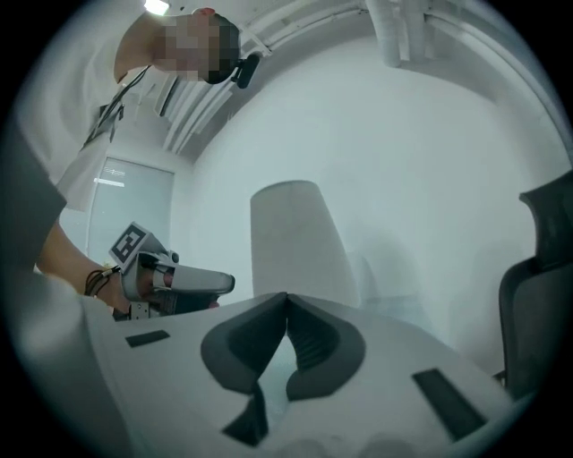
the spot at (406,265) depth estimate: 17.0 inches
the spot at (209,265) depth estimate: 52.2 inches
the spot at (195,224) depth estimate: 64.0 inches
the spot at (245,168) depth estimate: 40.9 inches
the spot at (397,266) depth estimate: 17.9 inches
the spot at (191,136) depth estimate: 61.6 inches
